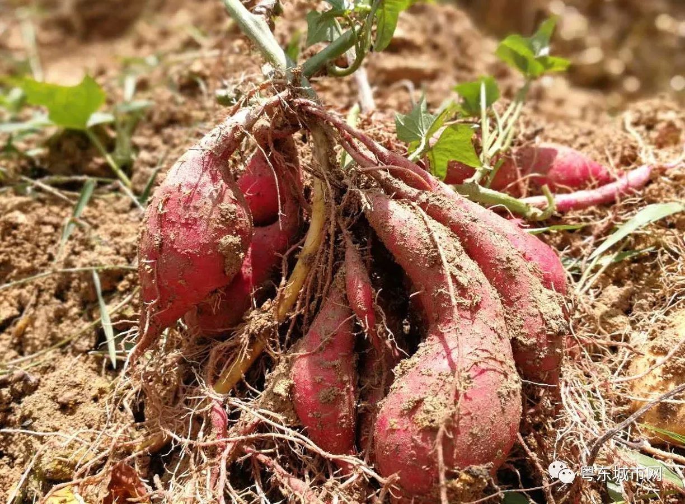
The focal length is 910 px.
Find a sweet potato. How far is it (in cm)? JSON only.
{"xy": [448, 360], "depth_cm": 50.5}
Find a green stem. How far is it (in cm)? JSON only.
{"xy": [483, 140], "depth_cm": 62.0}
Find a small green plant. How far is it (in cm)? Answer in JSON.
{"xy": [480, 121], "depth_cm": 66.0}
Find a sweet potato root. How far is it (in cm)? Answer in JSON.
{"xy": [489, 219], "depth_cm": 55.4}
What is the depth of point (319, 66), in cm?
57.0
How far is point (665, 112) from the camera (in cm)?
75.6
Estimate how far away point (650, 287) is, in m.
0.617
